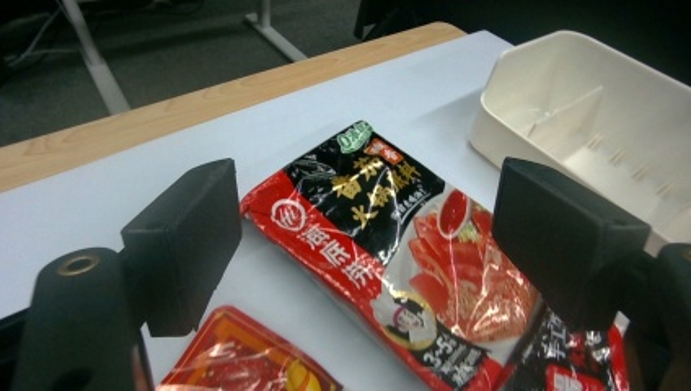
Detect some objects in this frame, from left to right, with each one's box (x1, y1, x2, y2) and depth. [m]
1. red plastic food packet: [156, 306, 342, 391]; 0.203 m
2. red plastic food packet: [241, 122, 538, 389]; 0.236 m
3. white plastic bin: [471, 31, 691, 253]; 0.331 m
4. red plastic food packet: [504, 306, 629, 391]; 0.228 m

